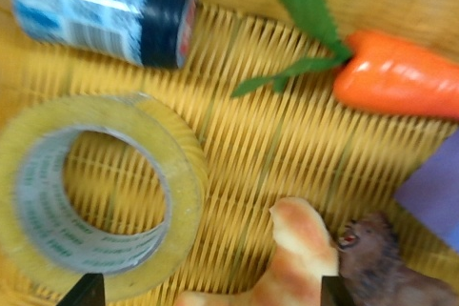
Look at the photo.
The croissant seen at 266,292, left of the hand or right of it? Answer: right
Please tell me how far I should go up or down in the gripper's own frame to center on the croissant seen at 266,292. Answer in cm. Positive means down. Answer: 3.1
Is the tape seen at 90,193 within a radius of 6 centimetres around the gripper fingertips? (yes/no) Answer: no
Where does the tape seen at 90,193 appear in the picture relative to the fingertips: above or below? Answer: above
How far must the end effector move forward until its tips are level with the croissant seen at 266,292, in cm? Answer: 5.2
